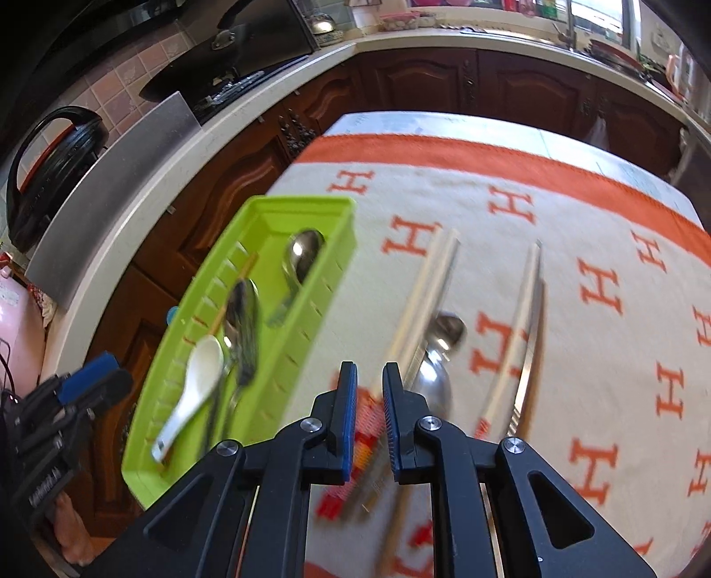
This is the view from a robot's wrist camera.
- The spot at x=266, y=130 — depth in centimetres? Answer in JSON.
- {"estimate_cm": 41.8}
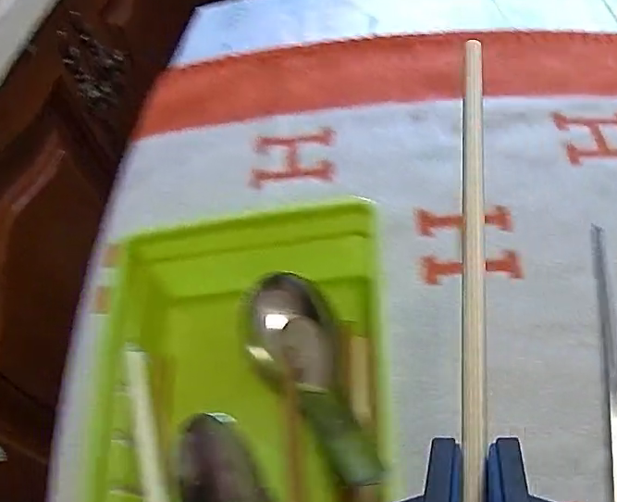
- The spot at x=202, y=375 — depth in centimetres? Answer in JSON.
- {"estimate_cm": 25.5}
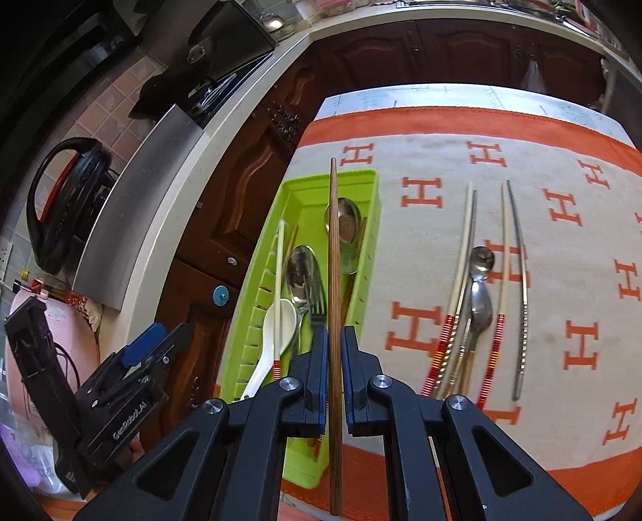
- The spot at x=401, y=129 — depth in centimetres? Answer in JSON.
- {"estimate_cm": 30.2}
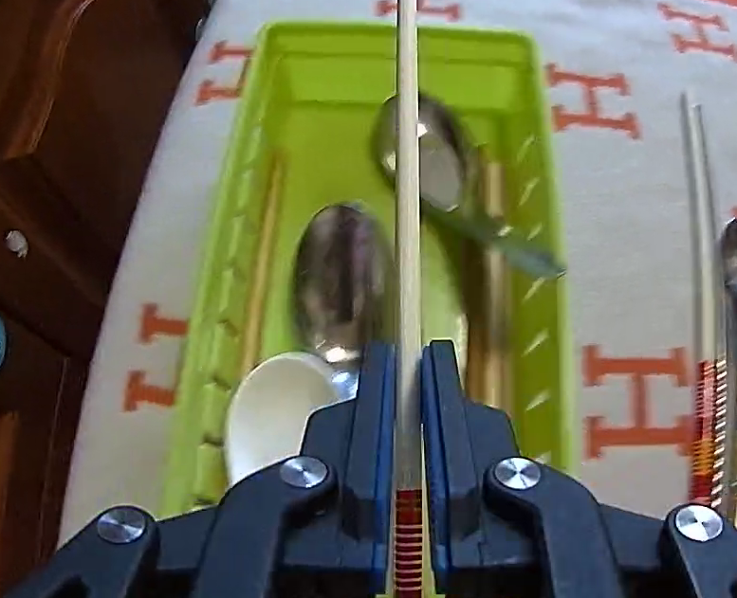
- The spot at x=735, y=450 — depth in centimetres? Answer in JSON.
- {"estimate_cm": 19.7}
